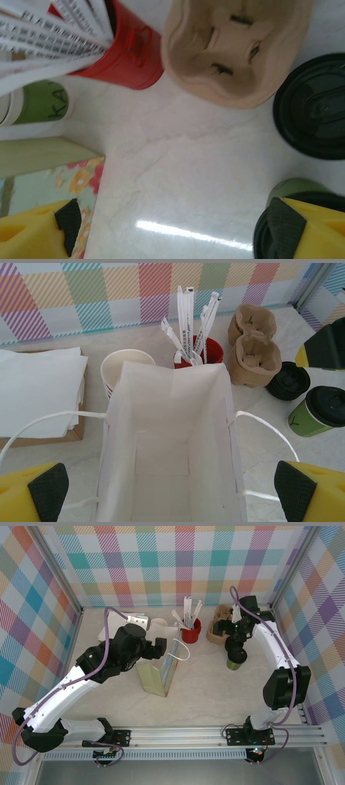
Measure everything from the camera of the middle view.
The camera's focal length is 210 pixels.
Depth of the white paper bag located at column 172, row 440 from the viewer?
18.1 inches.
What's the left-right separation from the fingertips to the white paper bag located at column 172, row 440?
0.3 inches right.
